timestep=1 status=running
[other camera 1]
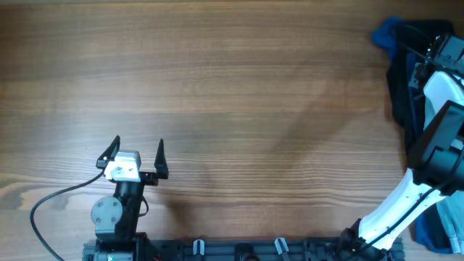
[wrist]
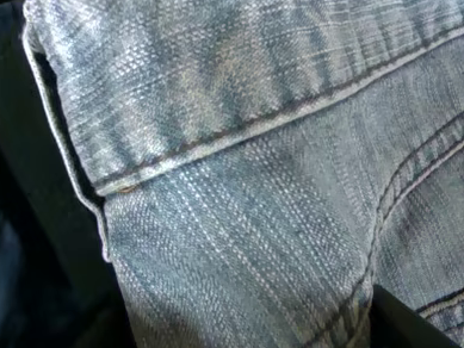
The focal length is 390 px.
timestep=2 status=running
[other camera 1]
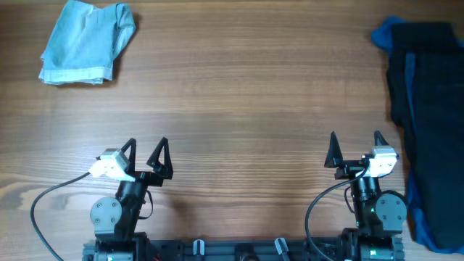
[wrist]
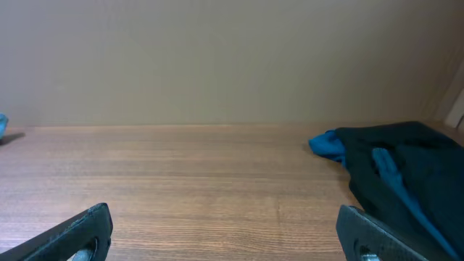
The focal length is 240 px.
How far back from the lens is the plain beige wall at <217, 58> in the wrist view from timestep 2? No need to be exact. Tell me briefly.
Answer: Estimated at 0.55m.
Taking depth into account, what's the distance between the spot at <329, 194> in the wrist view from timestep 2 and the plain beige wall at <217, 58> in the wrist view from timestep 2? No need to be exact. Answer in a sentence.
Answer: The distance is about 0.37m.
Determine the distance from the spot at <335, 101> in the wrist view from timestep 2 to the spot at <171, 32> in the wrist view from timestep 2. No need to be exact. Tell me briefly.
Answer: ~0.43m
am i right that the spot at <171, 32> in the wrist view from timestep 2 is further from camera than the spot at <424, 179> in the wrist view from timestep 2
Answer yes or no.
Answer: Yes.
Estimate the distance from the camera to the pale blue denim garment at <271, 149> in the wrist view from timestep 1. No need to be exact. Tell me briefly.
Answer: Depth: 0.09m.
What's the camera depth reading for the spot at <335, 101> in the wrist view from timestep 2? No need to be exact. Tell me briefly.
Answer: About 0.60m from the camera.
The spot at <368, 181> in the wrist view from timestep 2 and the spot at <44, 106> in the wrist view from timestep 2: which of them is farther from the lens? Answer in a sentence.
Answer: That's the spot at <44, 106> in the wrist view from timestep 2.
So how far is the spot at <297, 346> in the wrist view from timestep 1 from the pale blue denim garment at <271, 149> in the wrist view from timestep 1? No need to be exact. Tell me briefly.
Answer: Just about 0.04m.
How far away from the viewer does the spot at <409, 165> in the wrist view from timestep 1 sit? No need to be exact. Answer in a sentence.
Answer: The depth is 0.14m.
